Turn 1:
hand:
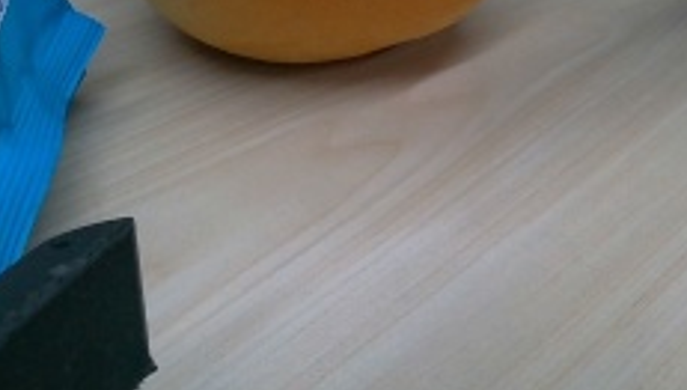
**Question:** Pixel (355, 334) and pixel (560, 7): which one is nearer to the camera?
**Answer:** Pixel (355, 334) is closer.

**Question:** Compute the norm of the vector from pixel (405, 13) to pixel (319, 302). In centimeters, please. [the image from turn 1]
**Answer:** Roughly 9.3 cm.

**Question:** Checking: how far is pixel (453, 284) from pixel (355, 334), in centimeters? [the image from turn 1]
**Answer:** Just about 3.0 cm.

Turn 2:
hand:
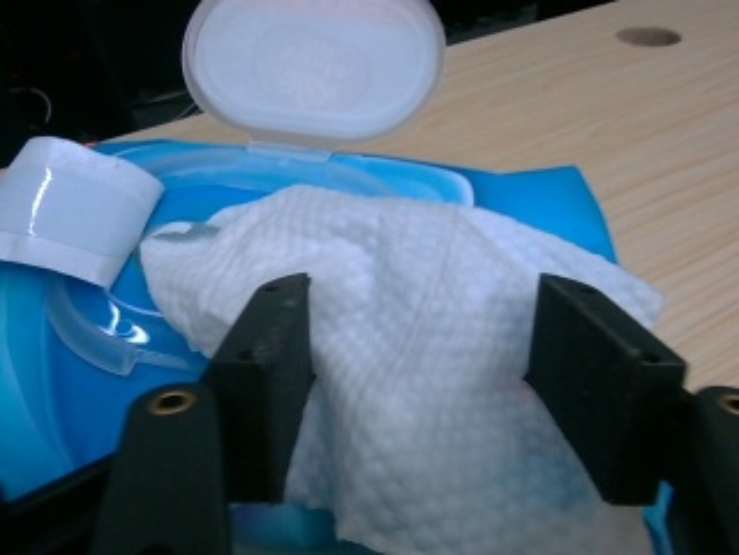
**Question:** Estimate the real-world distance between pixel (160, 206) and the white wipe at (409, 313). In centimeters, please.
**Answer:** approx 8.8 cm

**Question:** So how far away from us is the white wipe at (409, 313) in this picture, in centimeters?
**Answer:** The camera is 9.7 cm from the white wipe at (409, 313).

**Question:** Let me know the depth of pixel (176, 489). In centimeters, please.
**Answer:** 5.1 cm or so.

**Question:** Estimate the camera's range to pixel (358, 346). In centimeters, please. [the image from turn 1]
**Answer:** Around 15.1 cm.

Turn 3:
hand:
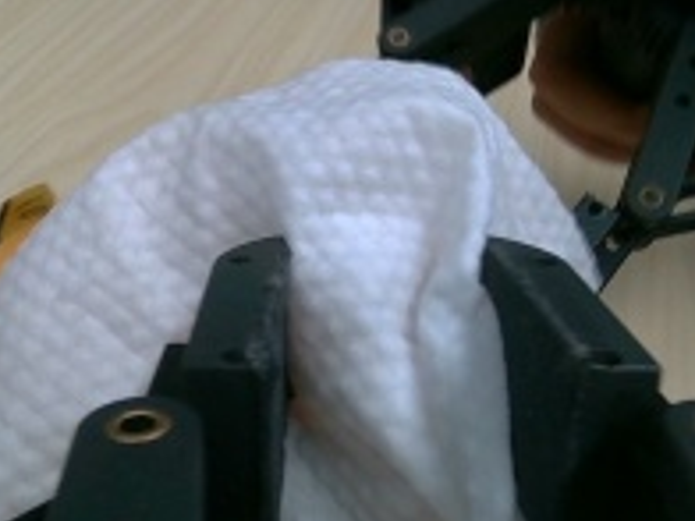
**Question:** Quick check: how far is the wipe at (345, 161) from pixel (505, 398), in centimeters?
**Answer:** The distance is about 3.8 cm.

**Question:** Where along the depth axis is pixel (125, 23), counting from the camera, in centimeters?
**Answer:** Close to 35.3 cm.

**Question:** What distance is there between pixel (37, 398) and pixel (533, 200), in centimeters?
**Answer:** Roughly 7.9 cm in a straight line.

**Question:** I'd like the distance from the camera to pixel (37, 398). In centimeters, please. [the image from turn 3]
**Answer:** I'd say 9.7 cm.

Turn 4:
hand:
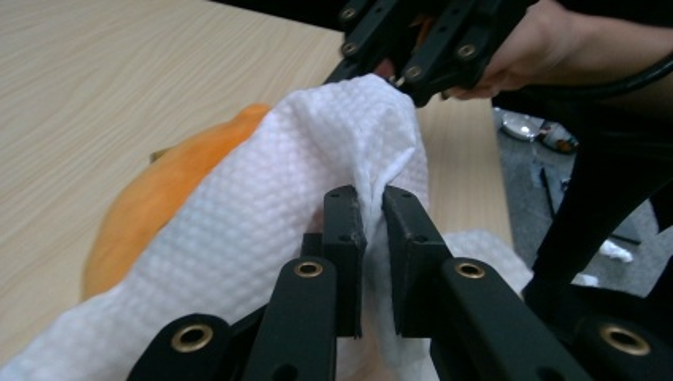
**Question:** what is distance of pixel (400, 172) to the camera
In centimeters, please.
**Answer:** 11.6 cm.

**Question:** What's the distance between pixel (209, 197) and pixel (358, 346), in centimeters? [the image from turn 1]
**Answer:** 6.4 cm

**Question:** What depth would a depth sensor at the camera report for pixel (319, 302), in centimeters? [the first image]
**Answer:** Close to 16.0 cm.

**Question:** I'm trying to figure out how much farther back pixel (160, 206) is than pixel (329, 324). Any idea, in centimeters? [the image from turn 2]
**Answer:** Around 4.5 cm deeper.

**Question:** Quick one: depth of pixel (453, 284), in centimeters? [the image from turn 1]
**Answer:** 16.4 cm from the camera.

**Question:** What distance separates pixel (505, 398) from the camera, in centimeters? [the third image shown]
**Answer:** About 9.1 cm.

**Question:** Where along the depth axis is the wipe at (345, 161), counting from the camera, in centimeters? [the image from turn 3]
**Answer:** Roughly 10.5 cm.

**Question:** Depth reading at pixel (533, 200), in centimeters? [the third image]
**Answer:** It's about 12.3 cm away.

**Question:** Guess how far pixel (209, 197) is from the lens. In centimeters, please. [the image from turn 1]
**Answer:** Somewhere near 18.5 cm.

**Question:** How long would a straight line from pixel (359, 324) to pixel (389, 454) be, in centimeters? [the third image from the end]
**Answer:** It comes to 2.5 cm.

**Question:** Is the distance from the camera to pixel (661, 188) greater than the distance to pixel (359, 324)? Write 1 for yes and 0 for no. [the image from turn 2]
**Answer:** 1

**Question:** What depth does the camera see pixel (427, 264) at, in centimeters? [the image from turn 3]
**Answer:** Approximately 9.9 cm.

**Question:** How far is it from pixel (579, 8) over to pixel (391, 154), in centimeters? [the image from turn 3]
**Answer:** 11.0 cm

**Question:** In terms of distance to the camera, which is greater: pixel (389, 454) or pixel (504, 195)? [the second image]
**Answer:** Pixel (504, 195) is the farther one.

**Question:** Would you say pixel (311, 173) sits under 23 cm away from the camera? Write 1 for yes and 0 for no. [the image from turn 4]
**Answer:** 1

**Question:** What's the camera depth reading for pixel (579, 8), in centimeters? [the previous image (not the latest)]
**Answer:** I'd estimate 19.0 cm.

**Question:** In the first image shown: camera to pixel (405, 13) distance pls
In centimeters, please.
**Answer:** Pixel (405, 13) sits about 19.6 cm away.

